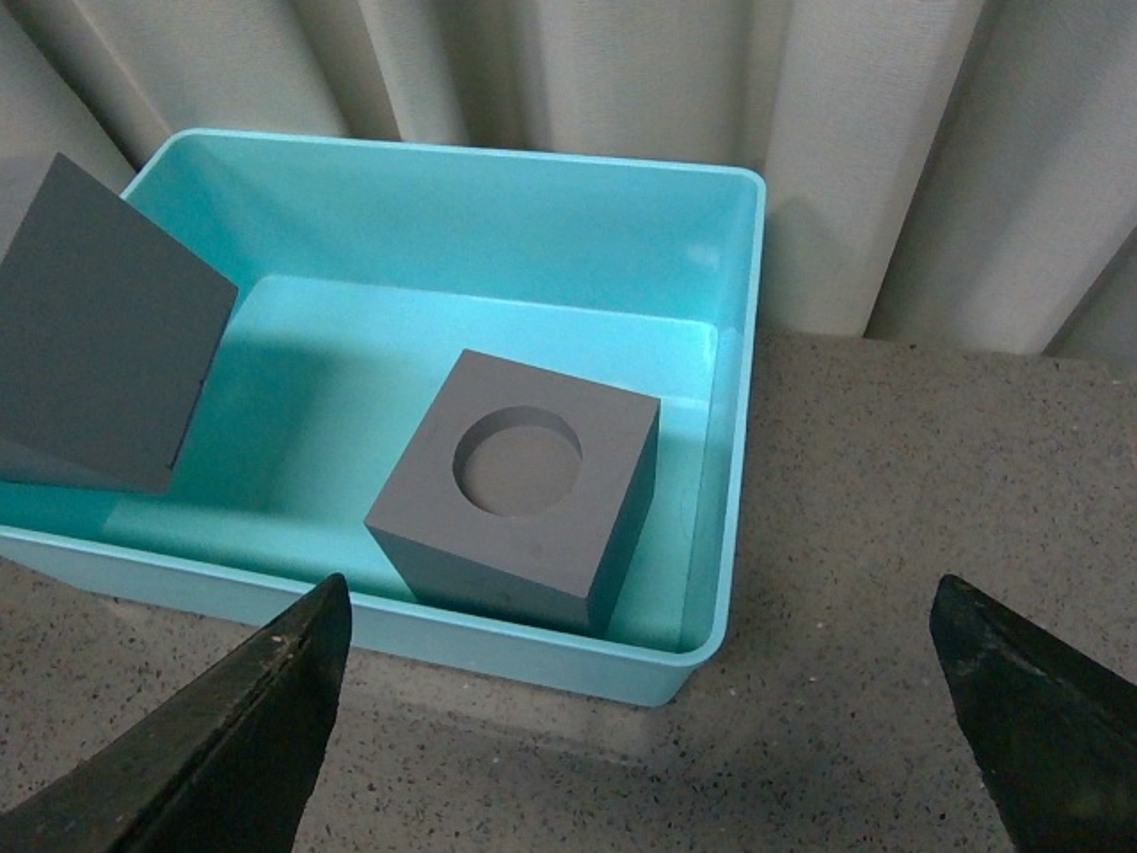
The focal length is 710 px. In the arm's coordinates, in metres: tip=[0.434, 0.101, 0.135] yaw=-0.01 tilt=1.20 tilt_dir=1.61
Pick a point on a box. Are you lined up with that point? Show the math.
Box: pixel (507, 514)
Where the gripper would land if lowered vertically: (640, 847)
Gap right in the image ≈ -0.045 m
Gap up in the image ≈ 0.101 m
Image right, in the arm's axes = (cos(yaw), sin(yaw)) = (cos(-0.01), sin(-0.01)) = (1.000, -0.010)
Image up, in the arm's axes = (-sin(yaw), cos(yaw)) = (0.010, 1.000)
Move = gap right · image right + gap up · image up = -0.045 · (1.000, -0.010) + 0.101 · (0.010, 1.000) = (-0.044, 0.101) m
Target = tip + move = (0.434, 0.101) + (-0.044, 0.101) = (0.390, 0.202) m
Length of the move = √((-0.044)² + 0.101²) = 0.110 m
Lined up (within 0.02 m)? 0.110 ≥ 0.02, so no
